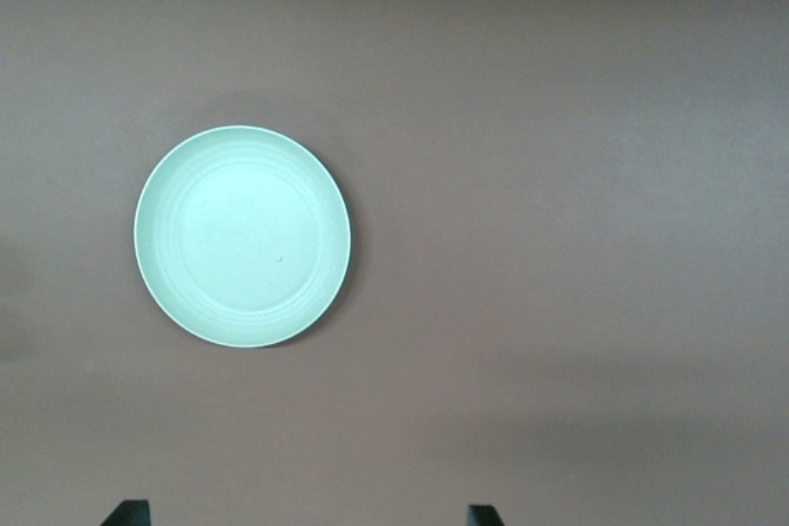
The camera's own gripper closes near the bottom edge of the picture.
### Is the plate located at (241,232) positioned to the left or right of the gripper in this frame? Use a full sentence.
In this image, the plate sits on the gripper's left.

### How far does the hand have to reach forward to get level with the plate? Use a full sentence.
Only counting the approach direction, the plate is forward of the fingertip plane by 42.3 centimeters.

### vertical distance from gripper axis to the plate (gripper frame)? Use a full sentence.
The vertical component of the plate's offset from the gripper axis, in the wrist image, is 10.3 centimeters up.

